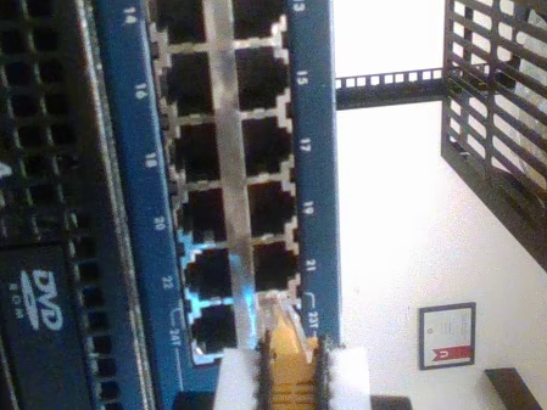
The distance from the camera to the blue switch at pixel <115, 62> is 0.140 m.
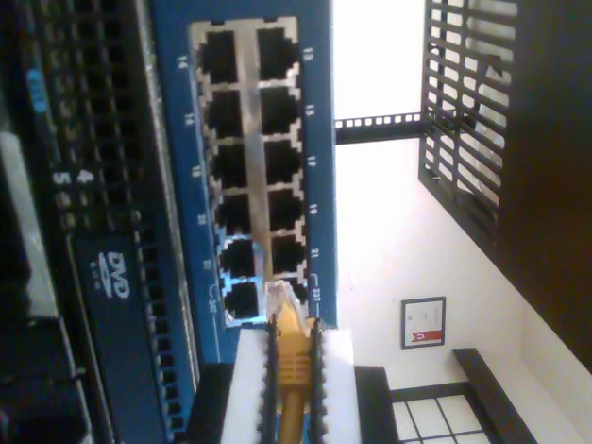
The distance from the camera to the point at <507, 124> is 0.392 m.
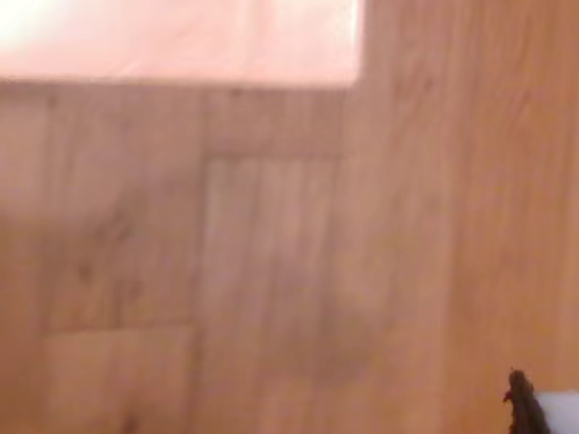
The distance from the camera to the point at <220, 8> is 0.340 m.
